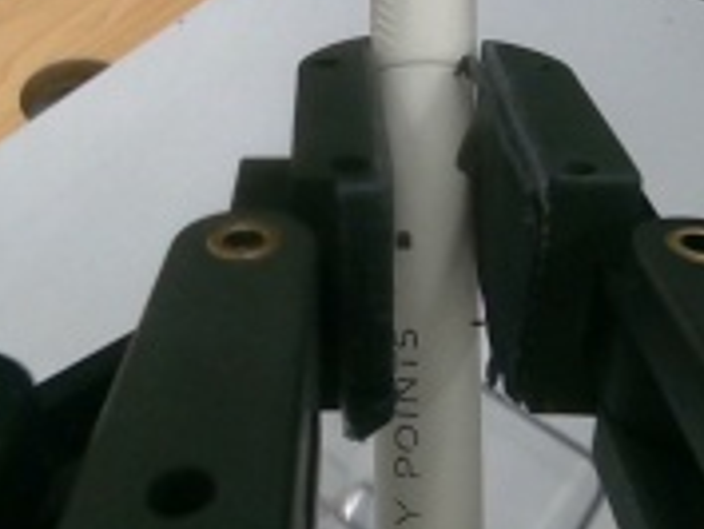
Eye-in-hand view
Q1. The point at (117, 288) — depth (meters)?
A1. 0.31 meters from the camera.

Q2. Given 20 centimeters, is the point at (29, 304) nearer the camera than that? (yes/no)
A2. No

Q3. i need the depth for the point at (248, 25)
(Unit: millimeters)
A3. Maybe 402 millimeters.

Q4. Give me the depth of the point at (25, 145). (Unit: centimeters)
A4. It's roughly 34 centimeters from the lens.

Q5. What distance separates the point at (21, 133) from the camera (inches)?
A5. It's 14 inches away.

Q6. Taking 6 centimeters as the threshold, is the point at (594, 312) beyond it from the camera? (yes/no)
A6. Yes

